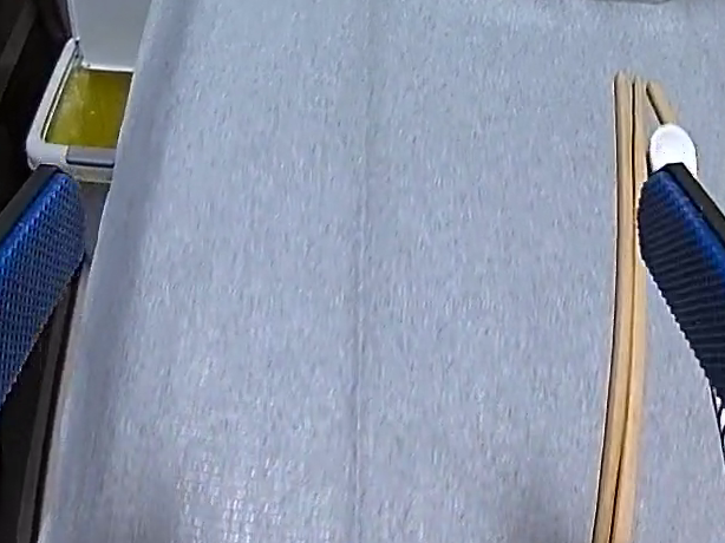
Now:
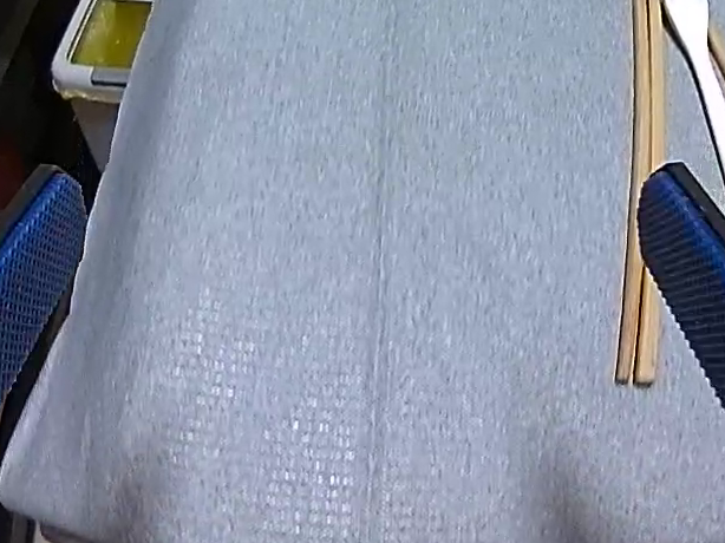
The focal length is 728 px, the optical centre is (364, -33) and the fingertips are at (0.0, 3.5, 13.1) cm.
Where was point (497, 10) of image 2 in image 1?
[475, 179]
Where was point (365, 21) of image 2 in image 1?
[335, 203]
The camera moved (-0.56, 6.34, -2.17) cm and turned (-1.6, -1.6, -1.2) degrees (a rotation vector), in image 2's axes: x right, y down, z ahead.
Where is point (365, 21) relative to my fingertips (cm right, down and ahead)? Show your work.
In image 1: (335, 203)
Lens distortion: small
Without the rotation = (335, 203) rotated by (1.6, 1.6, 1.2) degrees = (351, 180)
Disparity in y = 180 - 21 = 159 px
Pixels from centre = 180 - (-33) = 213 px
Depth = (focal length × move down - pixels from centre × move ahead) / disparity = (728 × 6.34 - 213 × (-2.17)) / 159 = (4615.52 - (-462.21)) / 159 = 5077.73 / 159 = 31.9 cm
Right of the camera = (x - centre x) × depth / focal length = (365 - 364) × 31.9 / 728 = 0.0 cm
Down from the camera = (y - centre y) × depth / focal length = (21 - (-33)) × 31.9 / 728 = 2.4 cm
Offset = (right, down, depth) - fingertips = (0.0, 2.4, 31.9) - (0.0, 3.5, 13.1) = (0.0, -1.1, 18.8) cm
If I closed now, would that point be between the fingertips? no
